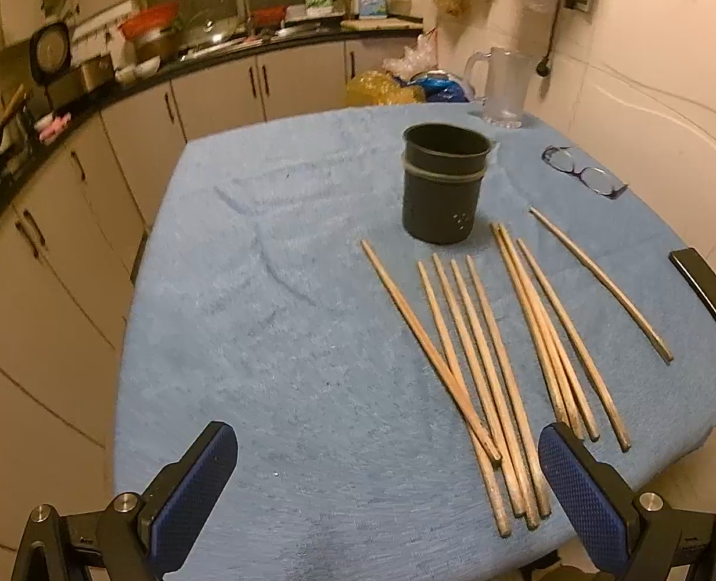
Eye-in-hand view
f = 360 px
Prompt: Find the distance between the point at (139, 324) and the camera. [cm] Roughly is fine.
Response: 29

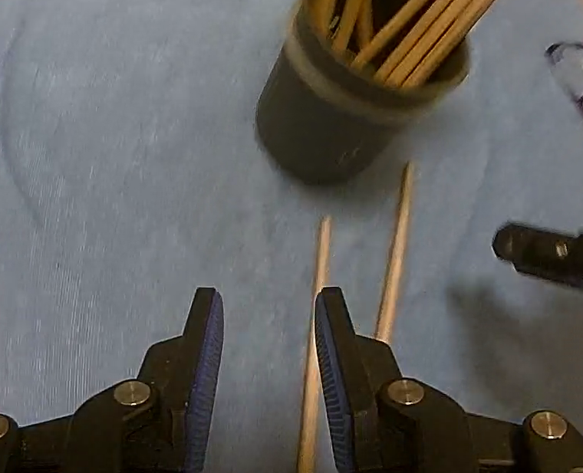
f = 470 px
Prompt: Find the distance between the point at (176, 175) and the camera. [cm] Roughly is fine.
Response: 23

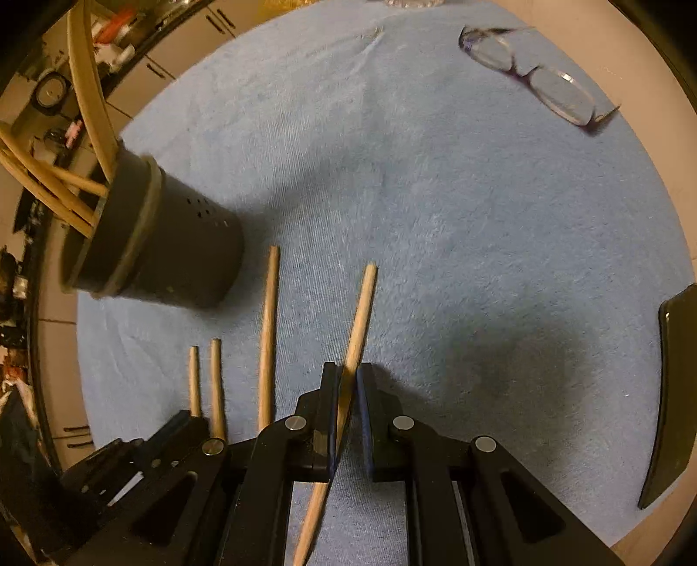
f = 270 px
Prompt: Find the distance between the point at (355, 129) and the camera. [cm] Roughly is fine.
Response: 15

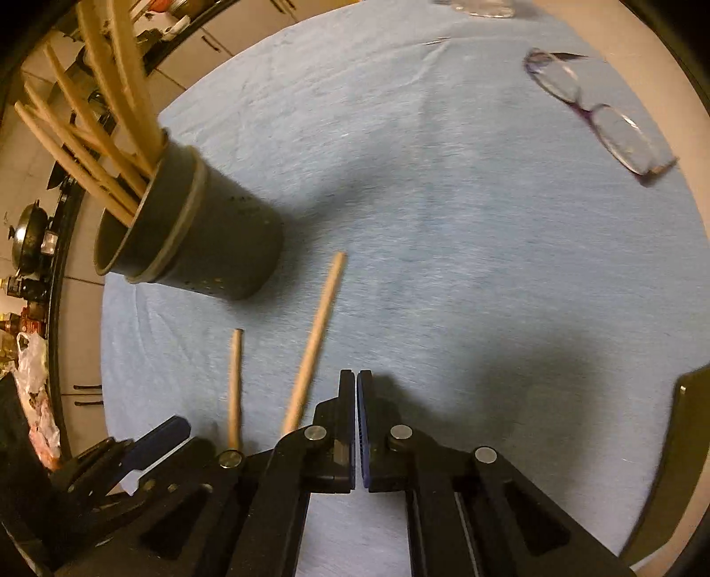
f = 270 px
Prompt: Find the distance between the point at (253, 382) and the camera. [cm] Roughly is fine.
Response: 16

